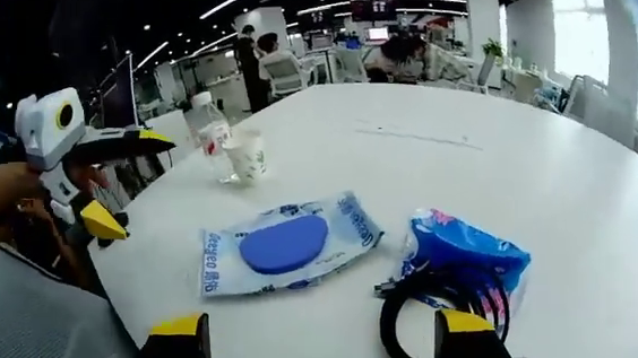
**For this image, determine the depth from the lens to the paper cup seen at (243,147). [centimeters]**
Close to 36.7 cm.

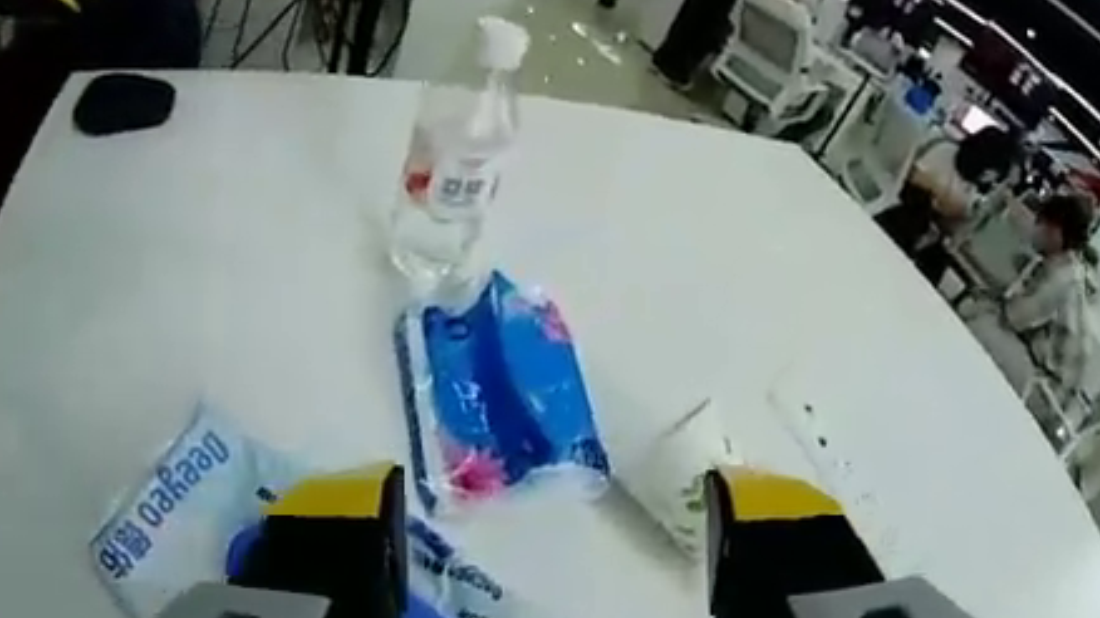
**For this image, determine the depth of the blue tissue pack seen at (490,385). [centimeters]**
Close to 28.6 cm.

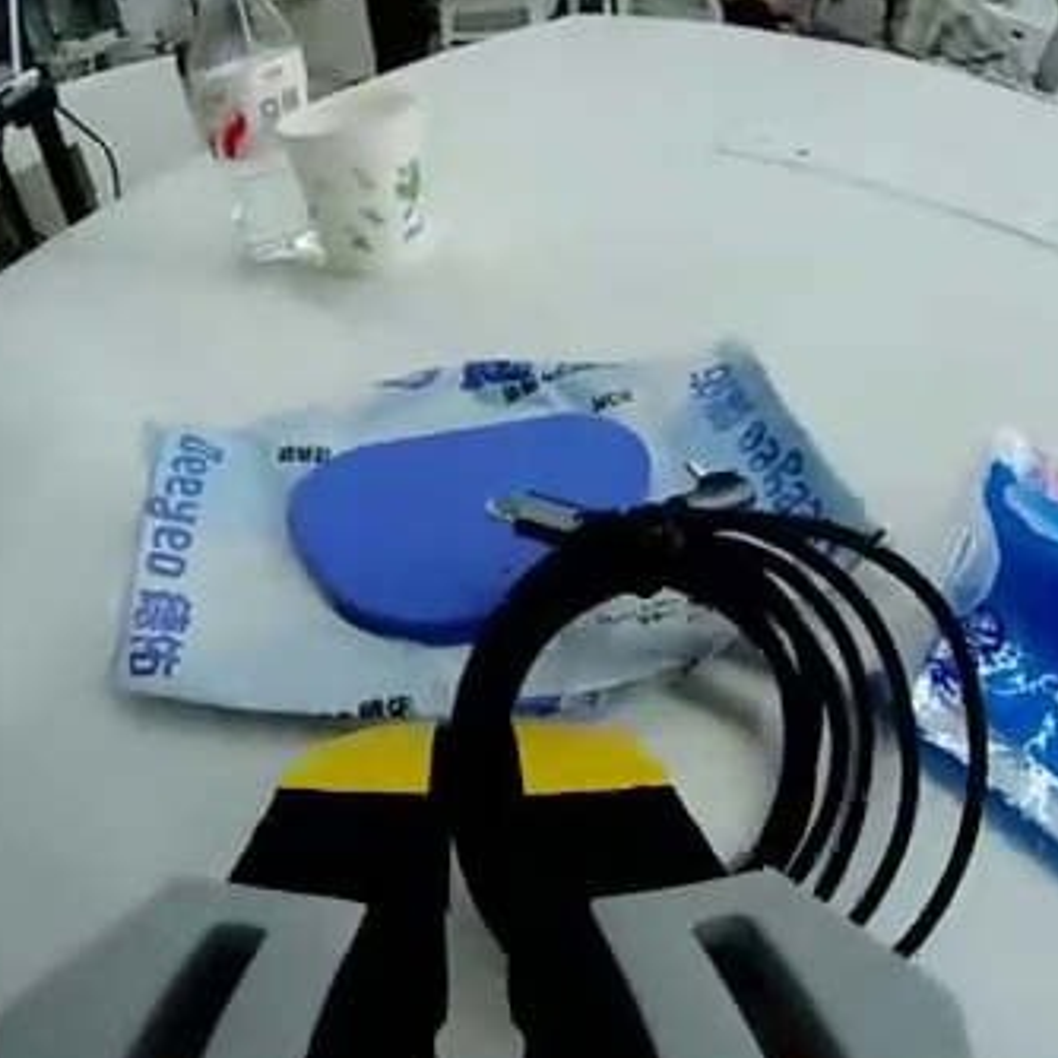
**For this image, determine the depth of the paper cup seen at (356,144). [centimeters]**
Close to 28.2 cm.

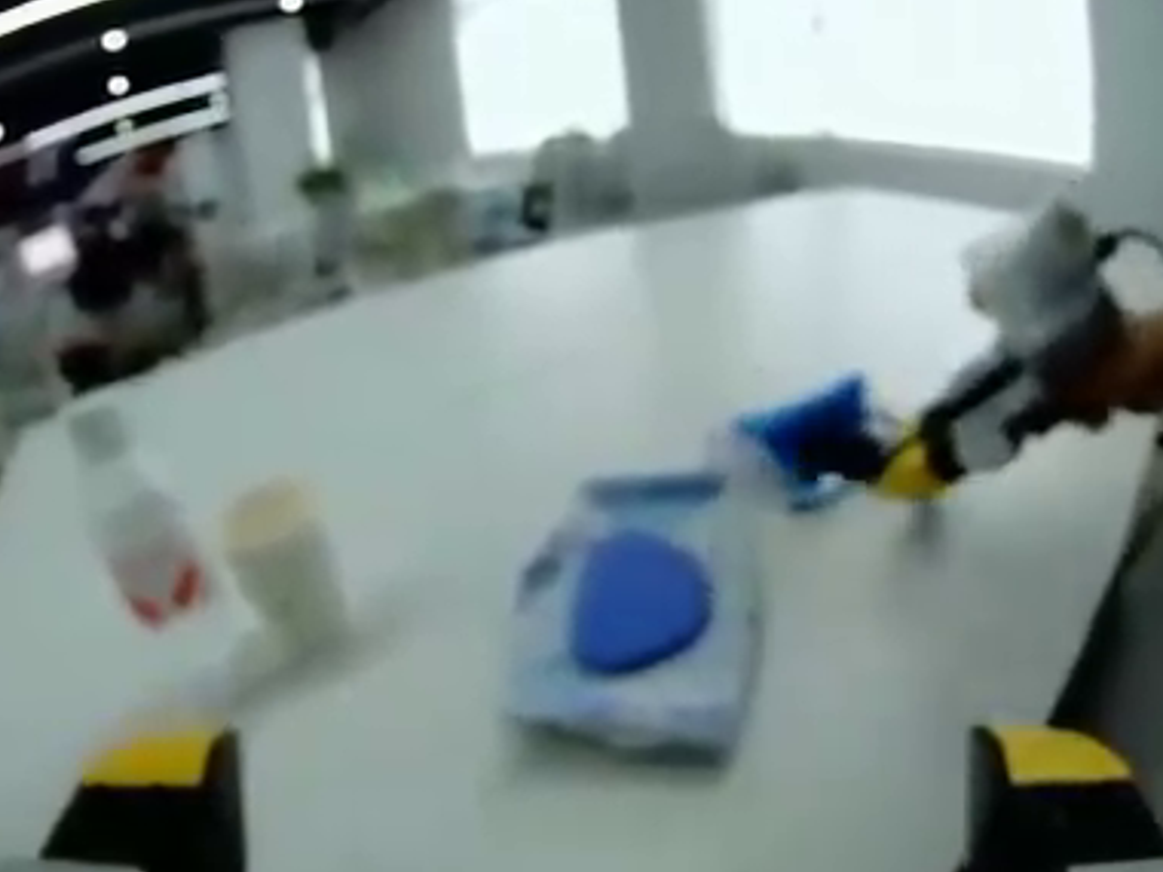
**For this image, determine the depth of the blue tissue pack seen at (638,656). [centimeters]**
Close to 31.0 cm.

